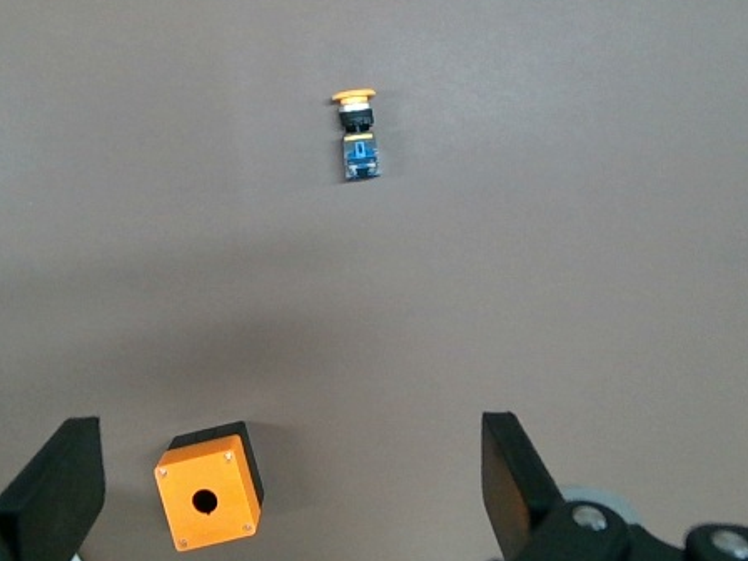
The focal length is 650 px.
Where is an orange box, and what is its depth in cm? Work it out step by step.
Location: (209, 485)
Edges: (195, 433), (224, 541)
Size in pixels = sqrt((224 - 195)^2 + (541 - 433)^2) = 112 px
Real size: about 9.6 cm
Distance from the camera = focal length * real size / size in pixels = 650 * 9.6 / 112 = 55.7 cm
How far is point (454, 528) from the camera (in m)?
0.613
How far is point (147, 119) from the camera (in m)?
0.595
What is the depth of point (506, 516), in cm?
13.0
